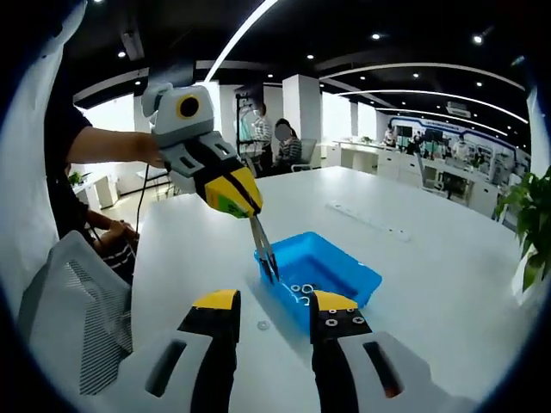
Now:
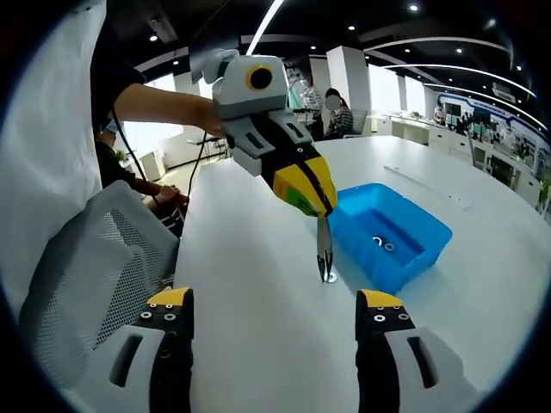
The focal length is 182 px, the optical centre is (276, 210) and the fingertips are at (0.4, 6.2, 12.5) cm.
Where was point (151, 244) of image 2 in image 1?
[108, 292]
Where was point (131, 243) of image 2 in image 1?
[90, 291]
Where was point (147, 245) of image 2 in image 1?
[104, 293]
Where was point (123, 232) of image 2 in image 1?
[83, 281]
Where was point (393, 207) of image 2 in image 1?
[325, 254]
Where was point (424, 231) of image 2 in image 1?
[355, 277]
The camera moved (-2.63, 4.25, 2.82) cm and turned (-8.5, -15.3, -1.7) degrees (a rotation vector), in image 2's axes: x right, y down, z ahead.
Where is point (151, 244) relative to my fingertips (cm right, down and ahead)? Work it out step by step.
Same point in image 1: (108, 292)
Lens distortion: too large to triangulate
Depth by eye ≈ 24.7 cm
Right of the camera ≈ -20.6 cm
Down from the camera ≈ 5.7 cm
Offset = (right, down, depth) - fingertips = (-20.6, 5.7, 24.7) - (0.4, 6.2, 12.5) = (-21.0, -0.5, 12.2) cm
Would closing now pinch that exact spot? no
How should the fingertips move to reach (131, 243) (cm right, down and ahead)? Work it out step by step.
Same point in image 1: (90, 291)
Lens distortion: too large to triangulate
Depth by eye ≈ 20.9 cm
Right of the camera ≈ -22.1 cm
Down from the camera ≈ 5.1 cm
Offset = (right, down, depth) - fingertips = (-22.1, 5.1, 20.9) - (0.4, 6.2, 12.5) = (-22.5, -1.1, 8.4) cm
Would closing now pinch that exact spot? no
